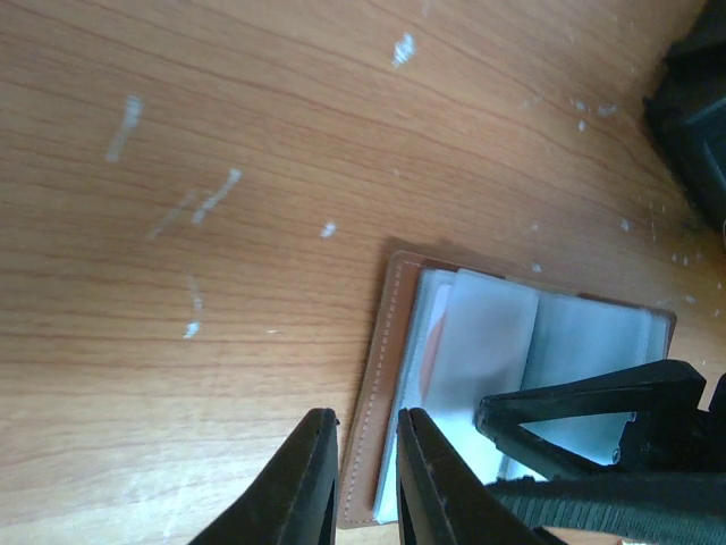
[request] What's the distance to pixel 261,152 from the camera position? Round it. Say it as you would aloud.
[reply] fourteen centimetres
[request] How far back from the lens is pixel 477,277? Round it. Say it as you would aloud.
[reply] seventeen centimetres
[request] pixel 115,400 or pixel 601,274 nearer to camera
[reply] pixel 115,400
[request] Tell me the distance from the viewpoint to pixel 163,277. Round it. Say it as you would aloud.
[reply] thirteen centimetres
[request] Depth-wise, pixel 86,312 or pixel 488,212: which comes first?
[reply] pixel 86,312
[request] Estimate the distance that separates pixel 488,212 and pixel 86,312. Round it. Say it as you would aloud.
[reply] fifteen centimetres
[request] If I drew a straight line from pixel 115,400 to pixel 477,277, how long would it be? Round it. Say it as you would aloud.
[reply] thirteen centimetres
[request] how far pixel 261,152 from pixel 163,277
Round it. Say it as you would aloud.
[reply] five centimetres
